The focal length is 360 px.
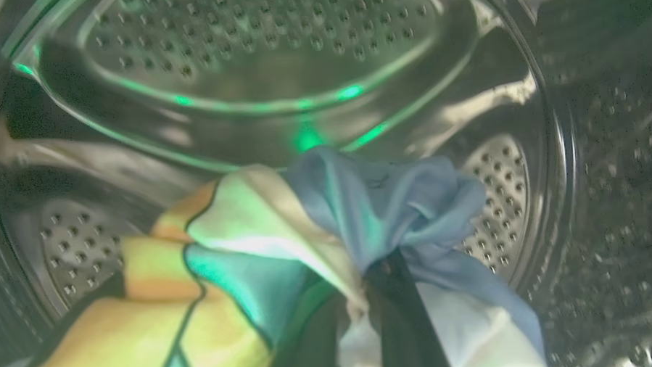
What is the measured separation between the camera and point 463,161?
30.9cm

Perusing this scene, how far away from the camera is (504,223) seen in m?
0.329

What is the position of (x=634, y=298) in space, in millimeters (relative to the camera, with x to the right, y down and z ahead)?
(227, 85, 233)

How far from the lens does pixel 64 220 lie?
315mm

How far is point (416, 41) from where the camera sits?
27.8 cm

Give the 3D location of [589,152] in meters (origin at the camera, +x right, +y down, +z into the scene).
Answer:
(0.211, -0.025, 0.262)

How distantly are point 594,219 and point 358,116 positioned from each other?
0.213 metres

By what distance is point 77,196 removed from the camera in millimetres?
309

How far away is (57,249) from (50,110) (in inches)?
4.60

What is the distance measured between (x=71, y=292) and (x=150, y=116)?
173mm

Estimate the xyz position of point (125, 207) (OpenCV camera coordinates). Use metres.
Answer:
(-0.164, 0.020, 0.312)

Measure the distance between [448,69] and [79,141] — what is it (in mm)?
297

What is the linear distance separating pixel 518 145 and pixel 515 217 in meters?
0.070

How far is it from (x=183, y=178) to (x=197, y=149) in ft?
0.089

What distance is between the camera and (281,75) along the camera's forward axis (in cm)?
28.5

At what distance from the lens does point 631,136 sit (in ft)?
0.731

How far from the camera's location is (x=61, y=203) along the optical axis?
0.311m

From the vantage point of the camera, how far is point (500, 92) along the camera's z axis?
0.286 metres
